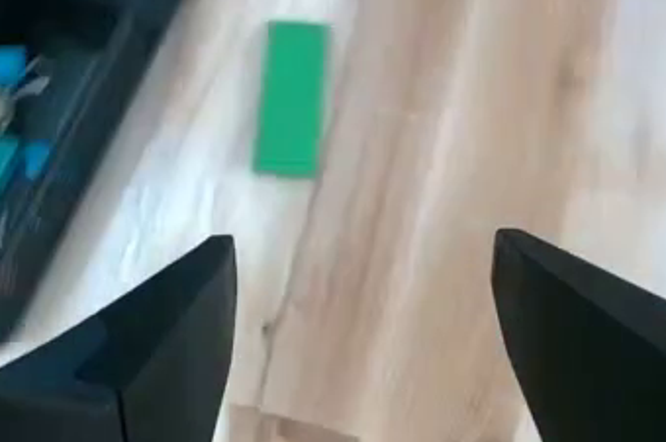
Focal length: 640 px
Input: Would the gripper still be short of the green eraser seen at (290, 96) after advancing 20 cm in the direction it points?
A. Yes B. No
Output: B
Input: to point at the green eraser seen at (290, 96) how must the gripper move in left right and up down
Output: left by 1.7 cm, then up by 0.5 cm
